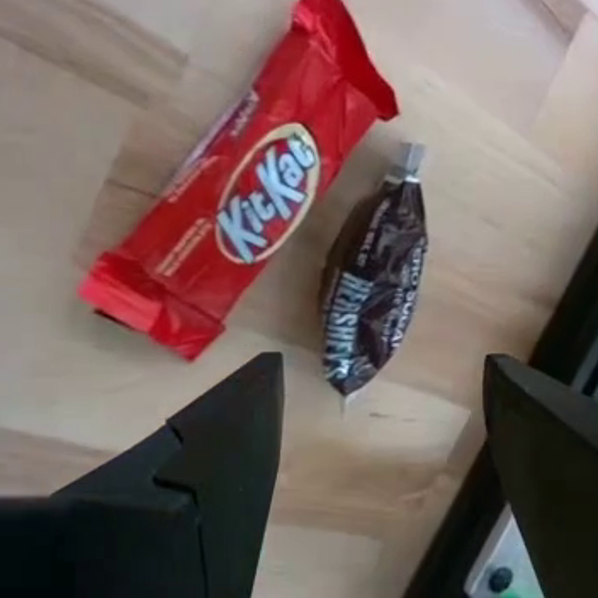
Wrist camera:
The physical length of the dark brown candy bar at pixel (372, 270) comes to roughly 6.6 cm.
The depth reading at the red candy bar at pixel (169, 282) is 13.8 cm.
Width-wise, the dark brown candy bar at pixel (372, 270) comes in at 2.8 cm.
